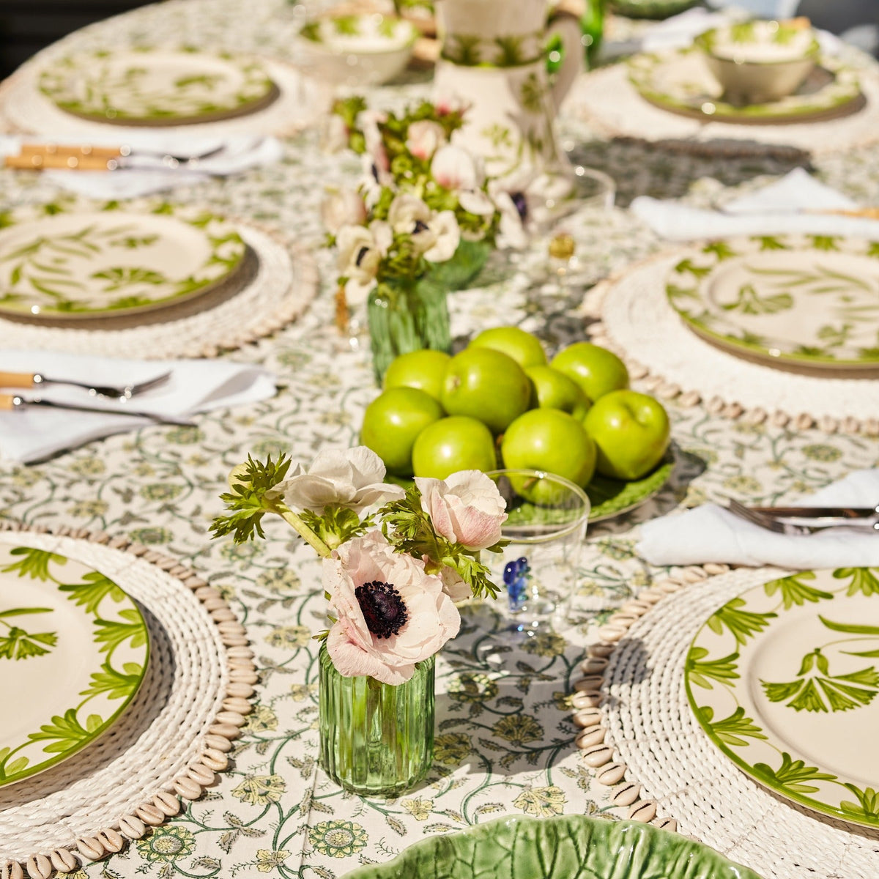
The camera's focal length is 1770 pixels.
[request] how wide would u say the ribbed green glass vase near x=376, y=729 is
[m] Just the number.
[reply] 0.07
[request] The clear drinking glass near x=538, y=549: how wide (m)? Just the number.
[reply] 0.06
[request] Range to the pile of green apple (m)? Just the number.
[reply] 1.29
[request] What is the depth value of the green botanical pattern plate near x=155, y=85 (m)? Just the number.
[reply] 1.97
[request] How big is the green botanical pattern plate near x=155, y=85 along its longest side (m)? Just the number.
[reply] 0.26
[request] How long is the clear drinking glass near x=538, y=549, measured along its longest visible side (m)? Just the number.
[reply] 0.11
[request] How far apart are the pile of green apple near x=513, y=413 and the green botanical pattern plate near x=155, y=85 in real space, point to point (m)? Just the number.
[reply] 0.86
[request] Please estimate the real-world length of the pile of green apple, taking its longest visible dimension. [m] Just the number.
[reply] 0.22
